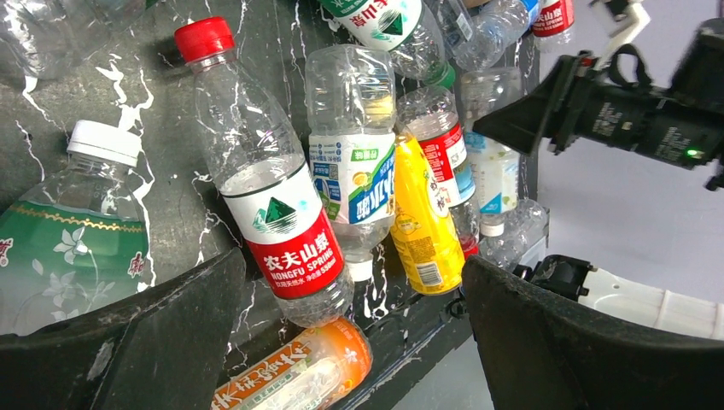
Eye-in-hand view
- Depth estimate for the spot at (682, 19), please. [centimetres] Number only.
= 57.3
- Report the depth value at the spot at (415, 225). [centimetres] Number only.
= 37.1
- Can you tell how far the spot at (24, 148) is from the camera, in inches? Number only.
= 7.5
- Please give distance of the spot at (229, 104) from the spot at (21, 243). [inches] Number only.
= 4.7
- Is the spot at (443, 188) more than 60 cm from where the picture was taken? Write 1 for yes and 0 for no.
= 0
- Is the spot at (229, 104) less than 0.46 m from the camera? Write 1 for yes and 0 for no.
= 1
